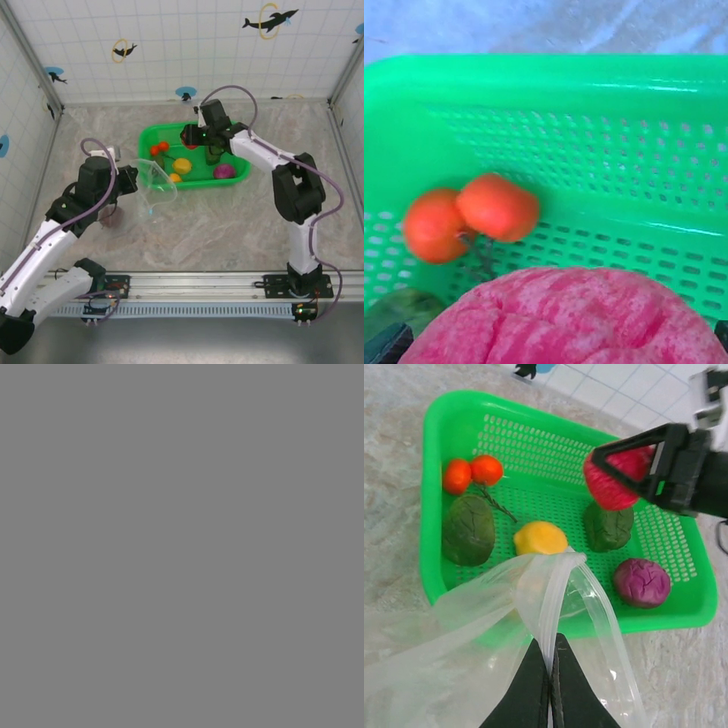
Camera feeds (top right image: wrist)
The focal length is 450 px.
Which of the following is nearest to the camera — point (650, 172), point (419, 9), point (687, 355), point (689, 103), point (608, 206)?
point (687, 355)

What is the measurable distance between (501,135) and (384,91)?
0.06 metres

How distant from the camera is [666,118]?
148 mm

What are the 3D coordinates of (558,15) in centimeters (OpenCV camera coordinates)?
(0.8, -10.9, 29.5)

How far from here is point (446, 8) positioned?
0.35 m

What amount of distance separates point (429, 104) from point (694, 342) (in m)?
0.16

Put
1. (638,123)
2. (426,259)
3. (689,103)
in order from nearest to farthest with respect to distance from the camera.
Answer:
1. (689,103)
2. (638,123)
3. (426,259)

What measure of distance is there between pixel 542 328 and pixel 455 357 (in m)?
0.01

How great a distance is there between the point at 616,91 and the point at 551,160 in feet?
0.22

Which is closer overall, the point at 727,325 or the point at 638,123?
the point at 727,325

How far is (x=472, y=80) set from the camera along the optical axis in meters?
0.17

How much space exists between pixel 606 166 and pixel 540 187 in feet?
0.17

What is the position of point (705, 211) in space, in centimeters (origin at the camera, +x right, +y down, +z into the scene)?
(6.9, 1.3, 19.4)

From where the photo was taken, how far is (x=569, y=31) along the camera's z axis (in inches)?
11.30

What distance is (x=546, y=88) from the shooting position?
0.516ft

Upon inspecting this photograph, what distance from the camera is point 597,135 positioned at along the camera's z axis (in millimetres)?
172

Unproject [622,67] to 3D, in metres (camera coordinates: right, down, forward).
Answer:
(0.025, -0.037, 0.145)

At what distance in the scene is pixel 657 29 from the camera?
259 mm

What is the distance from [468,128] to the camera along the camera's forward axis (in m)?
0.21

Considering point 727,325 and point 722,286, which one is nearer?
point 727,325

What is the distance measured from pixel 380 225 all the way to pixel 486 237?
58mm

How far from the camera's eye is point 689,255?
0.689 ft

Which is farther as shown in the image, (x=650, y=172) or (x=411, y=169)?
(x=411, y=169)
